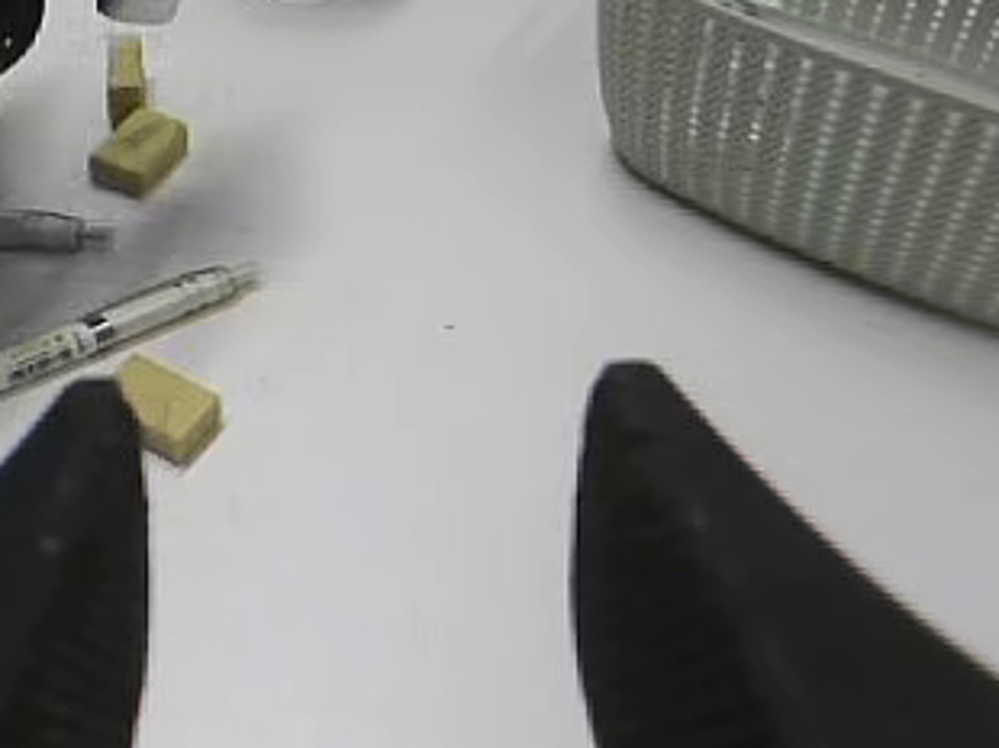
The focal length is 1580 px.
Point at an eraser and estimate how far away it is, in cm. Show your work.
Location: (172, 407)
Opposite edges: (121, 387), (211, 437)
Apparent span = sqrt((211 - 121)**2 + (437 - 387)**2) = 103 px
Physical span ~ 3.0 cm
Distance from the camera = focal length * physical span / apparent span = 1580 * 3.0 / 103 = 46.0 cm
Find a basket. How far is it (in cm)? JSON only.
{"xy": [952, 159], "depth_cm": 46.6}
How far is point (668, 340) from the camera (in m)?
0.501
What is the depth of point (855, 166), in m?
0.488
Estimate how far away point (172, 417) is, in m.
0.453
